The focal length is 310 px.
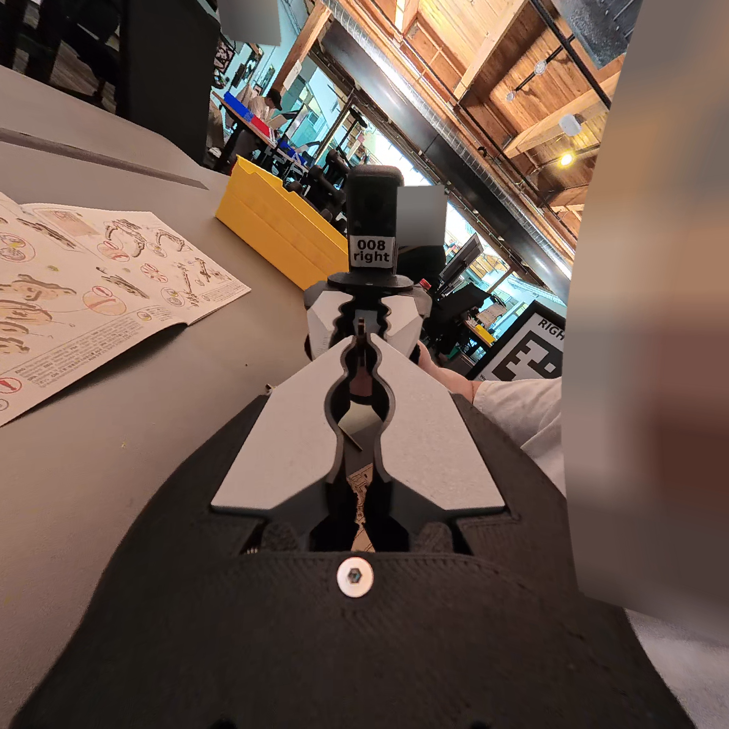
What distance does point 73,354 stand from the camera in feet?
0.551

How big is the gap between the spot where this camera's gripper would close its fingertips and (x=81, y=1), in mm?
2942

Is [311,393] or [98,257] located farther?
[98,257]

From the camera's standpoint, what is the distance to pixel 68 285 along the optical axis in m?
0.190

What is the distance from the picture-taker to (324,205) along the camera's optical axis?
1.119 meters

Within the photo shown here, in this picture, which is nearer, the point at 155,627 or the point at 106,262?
the point at 155,627

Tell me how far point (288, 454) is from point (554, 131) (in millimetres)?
5315

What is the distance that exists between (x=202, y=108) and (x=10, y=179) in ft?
3.370

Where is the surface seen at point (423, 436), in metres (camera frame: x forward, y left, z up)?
(0.081, -0.016, -0.019)

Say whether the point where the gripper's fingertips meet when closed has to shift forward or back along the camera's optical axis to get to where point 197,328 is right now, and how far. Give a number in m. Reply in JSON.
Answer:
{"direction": "forward", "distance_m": 0.119}

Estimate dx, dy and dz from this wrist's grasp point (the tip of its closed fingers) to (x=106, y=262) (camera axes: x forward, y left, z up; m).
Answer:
(0.095, 0.208, 0.069)

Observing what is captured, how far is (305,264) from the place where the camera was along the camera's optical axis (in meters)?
0.531

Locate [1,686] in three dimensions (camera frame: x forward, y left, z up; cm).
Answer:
(9.0, 10.7, -9.5)

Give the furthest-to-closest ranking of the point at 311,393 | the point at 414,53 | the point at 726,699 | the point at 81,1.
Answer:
the point at 414,53 > the point at 81,1 > the point at 726,699 > the point at 311,393

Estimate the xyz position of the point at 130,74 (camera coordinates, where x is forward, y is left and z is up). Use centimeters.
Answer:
(66.8, 51.0, 63.4)

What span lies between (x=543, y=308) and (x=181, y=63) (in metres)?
1.170

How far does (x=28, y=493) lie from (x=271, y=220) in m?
0.482

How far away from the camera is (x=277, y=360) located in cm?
32.4

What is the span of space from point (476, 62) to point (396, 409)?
5476 millimetres

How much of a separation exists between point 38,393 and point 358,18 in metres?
7.018

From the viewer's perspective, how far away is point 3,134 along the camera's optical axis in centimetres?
28.3

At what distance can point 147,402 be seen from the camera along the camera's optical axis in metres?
0.187

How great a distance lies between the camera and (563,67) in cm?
349.2

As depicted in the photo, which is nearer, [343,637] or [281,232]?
[343,637]

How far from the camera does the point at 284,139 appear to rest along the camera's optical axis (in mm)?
3895

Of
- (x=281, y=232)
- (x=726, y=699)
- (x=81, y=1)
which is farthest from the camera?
(x=81, y=1)

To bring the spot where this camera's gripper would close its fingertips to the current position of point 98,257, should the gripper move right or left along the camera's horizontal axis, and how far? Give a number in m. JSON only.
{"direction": "left", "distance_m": 0.212}
